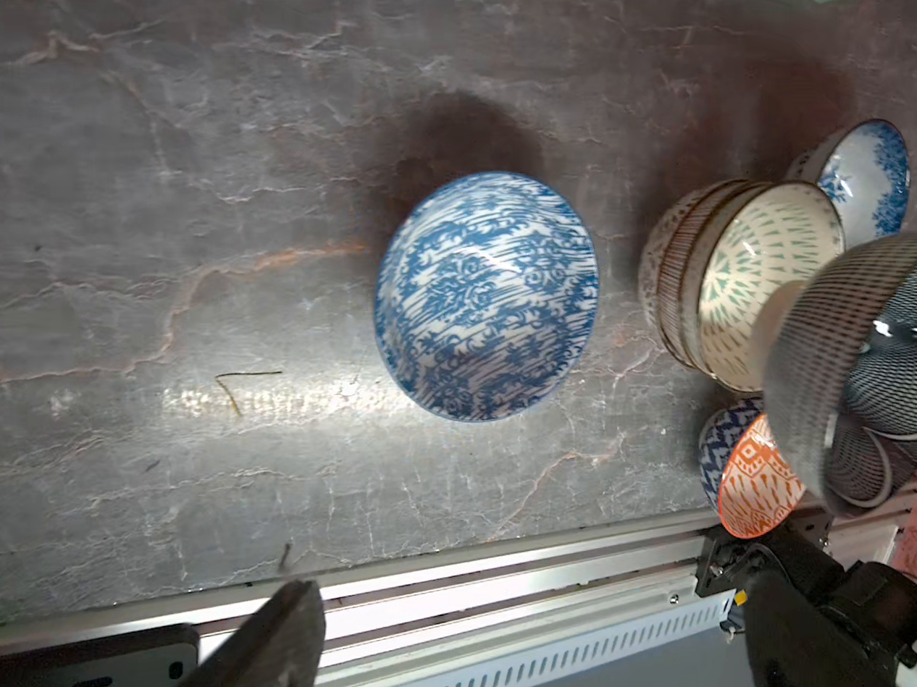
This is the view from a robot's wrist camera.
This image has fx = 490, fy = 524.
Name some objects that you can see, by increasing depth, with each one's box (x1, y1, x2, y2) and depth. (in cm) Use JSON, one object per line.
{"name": "blue and white bowl", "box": [374, 172, 599, 421], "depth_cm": 28.7}
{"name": "beige patterned bowl", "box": [697, 182, 844, 392], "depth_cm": 30.6}
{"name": "blue and white bowl", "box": [698, 396, 763, 508], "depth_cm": 37.9}
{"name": "blue and white bowl", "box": [784, 119, 910, 248], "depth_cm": 37.9}

